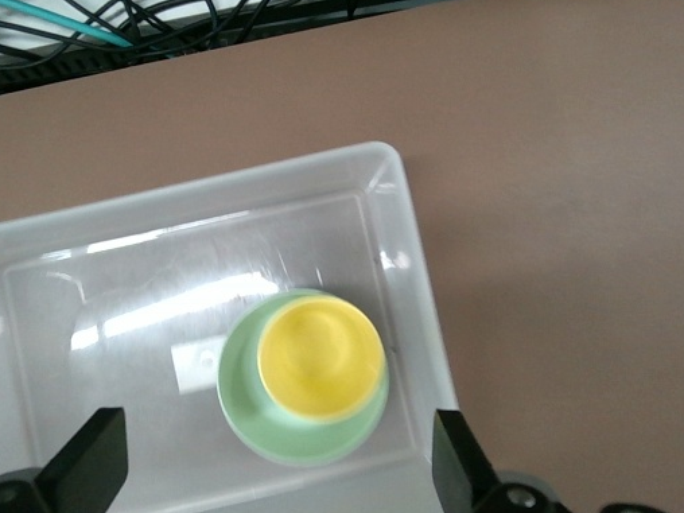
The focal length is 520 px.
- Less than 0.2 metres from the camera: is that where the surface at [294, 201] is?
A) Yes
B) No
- B) No
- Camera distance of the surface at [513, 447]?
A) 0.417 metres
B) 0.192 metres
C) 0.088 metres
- A) 0.417 metres
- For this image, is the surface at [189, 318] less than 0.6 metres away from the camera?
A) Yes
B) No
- A) Yes
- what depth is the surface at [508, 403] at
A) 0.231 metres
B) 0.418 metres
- B) 0.418 metres
